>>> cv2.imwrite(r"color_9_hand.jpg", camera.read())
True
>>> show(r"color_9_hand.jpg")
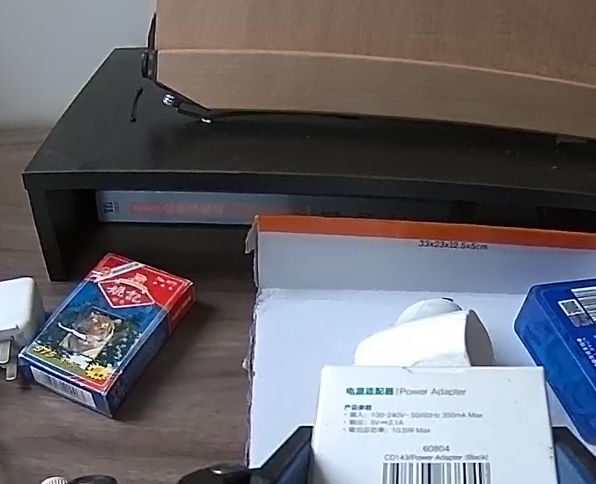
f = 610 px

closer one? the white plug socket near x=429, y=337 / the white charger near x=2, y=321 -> The white plug socket is nearer.
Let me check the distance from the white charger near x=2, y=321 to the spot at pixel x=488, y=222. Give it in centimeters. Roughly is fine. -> That's roughly 28 centimeters.
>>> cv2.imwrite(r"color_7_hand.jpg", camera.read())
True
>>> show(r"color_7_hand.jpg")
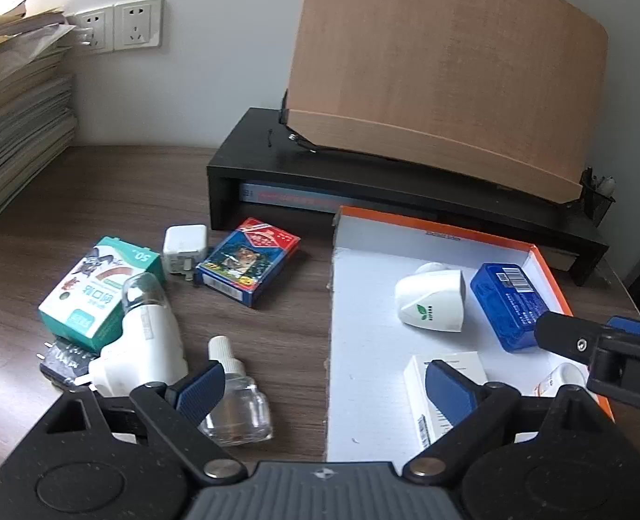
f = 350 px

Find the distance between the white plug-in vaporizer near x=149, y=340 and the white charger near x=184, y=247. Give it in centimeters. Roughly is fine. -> 12 centimeters or so.
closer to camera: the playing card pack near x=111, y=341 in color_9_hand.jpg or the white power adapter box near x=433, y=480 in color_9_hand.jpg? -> The white power adapter box is in front.
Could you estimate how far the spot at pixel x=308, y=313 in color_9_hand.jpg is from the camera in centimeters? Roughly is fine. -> Roughly 34 centimeters.
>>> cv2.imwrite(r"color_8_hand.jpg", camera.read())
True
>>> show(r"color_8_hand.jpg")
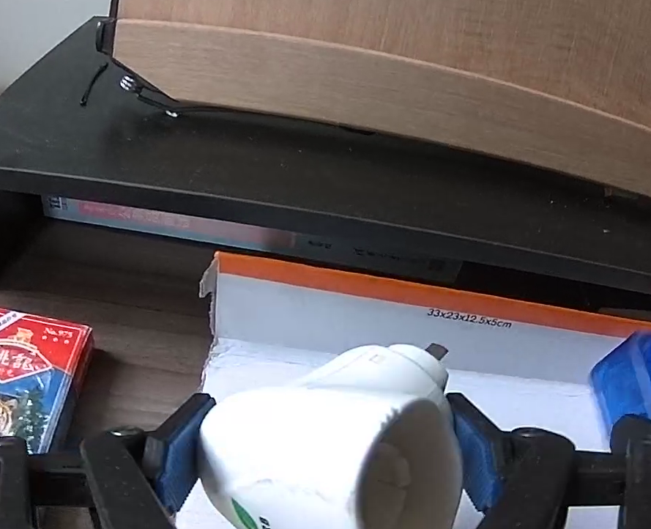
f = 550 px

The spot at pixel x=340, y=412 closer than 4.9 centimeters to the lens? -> no
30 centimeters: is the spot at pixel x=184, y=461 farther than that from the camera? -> no
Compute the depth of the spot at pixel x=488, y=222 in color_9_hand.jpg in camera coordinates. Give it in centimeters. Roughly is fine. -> 34 centimeters or so.
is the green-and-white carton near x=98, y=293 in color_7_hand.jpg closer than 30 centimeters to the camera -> yes
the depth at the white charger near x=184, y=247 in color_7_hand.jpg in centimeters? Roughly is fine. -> Approximately 29 centimeters.
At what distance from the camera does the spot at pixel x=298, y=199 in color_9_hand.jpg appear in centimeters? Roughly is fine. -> 35 centimeters, roughly.
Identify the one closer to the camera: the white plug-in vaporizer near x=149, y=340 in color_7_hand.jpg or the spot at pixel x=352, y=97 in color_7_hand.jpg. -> The nearer one is the white plug-in vaporizer near x=149, y=340 in color_7_hand.jpg.
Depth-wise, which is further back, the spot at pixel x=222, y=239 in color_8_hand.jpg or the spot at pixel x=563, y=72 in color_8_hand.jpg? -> I'd go with the spot at pixel x=222, y=239 in color_8_hand.jpg.
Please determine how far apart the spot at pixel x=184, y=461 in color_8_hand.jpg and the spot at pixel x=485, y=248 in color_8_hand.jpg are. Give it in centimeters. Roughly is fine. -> The distance is about 15 centimeters.
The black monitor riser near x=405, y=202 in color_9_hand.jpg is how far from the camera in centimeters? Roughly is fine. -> Estimated at 34 centimeters.
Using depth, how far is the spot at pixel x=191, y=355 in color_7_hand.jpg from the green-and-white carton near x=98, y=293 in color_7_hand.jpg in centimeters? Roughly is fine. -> Best guess: 9 centimeters.
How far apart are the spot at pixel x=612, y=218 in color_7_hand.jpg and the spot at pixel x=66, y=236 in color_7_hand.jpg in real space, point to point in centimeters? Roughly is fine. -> Close to 95 centimeters.
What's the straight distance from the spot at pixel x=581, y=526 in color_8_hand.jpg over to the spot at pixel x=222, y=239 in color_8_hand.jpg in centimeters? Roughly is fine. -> About 23 centimeters apart.
